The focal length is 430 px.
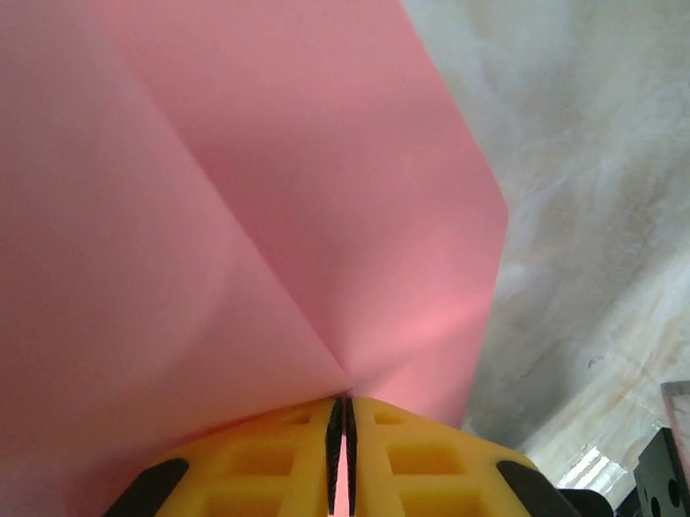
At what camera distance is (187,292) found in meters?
0.063

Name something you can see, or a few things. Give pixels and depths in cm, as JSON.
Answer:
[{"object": "paper", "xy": [249, 194], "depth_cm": 6.3}]

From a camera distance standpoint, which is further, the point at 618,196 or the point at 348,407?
the point at 618,196

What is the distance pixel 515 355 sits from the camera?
134mm

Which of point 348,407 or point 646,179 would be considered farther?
point 646,179

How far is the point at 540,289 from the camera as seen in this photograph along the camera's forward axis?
0.127 m

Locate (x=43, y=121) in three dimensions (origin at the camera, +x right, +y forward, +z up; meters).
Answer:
(-0.033, 0.047, 0.016)

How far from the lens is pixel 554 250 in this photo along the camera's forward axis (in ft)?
0.404

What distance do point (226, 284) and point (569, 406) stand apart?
6.82 inches

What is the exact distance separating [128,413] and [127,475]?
1.2cm

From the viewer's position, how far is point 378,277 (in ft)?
0.281

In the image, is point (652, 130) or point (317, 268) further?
point (652, 130)

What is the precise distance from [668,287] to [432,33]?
0.193 m

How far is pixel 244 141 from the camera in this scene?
0.060 meters

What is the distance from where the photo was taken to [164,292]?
6.1 cm

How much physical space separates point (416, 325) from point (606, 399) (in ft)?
0.543

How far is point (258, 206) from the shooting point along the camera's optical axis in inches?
2.56

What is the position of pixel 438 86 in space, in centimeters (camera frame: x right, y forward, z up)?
(1.8, 7.7, 3.2)
